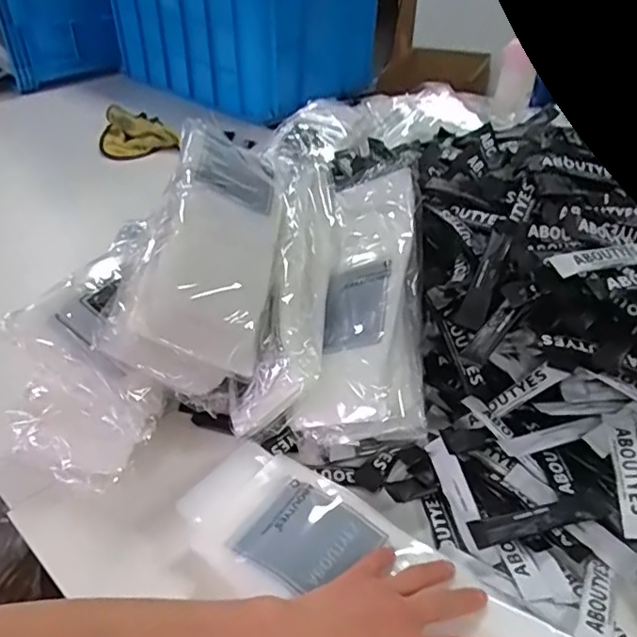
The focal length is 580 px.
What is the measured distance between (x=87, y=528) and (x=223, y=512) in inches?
5.62

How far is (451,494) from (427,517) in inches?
1.14

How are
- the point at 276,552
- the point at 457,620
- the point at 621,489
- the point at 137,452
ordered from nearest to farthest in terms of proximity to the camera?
the point at 457,620, the point at 276,552, the point at 621,489, the point at 137,452

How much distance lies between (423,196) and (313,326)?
215mm

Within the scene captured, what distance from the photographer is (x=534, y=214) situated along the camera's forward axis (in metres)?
0.622

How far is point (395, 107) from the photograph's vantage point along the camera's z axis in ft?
3.988

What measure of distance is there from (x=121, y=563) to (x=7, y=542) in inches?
8.30

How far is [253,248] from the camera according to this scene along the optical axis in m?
0.572

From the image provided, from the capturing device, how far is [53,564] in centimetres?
48.1

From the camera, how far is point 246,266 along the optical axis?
1.808 feet

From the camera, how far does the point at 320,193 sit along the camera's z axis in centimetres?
68.7

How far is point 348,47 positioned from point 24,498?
123.2 cm

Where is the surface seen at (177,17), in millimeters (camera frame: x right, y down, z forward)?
(-350, -727, 1490)

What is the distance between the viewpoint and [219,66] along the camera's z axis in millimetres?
1404

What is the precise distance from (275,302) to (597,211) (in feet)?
1.081

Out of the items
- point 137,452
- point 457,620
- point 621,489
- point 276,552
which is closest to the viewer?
point 457,620

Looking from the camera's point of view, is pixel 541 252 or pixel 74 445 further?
pixel 541 252

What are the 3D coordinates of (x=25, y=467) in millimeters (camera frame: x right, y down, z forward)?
(-285, 144, 529)

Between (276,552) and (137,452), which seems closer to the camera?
(276,552)

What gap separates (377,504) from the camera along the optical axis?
51.4 centimetres

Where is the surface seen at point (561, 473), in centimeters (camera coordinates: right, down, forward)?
(21.6, 14.0, 51.8)

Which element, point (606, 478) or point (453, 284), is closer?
point (606, 478)

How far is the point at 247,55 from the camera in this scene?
1.343m
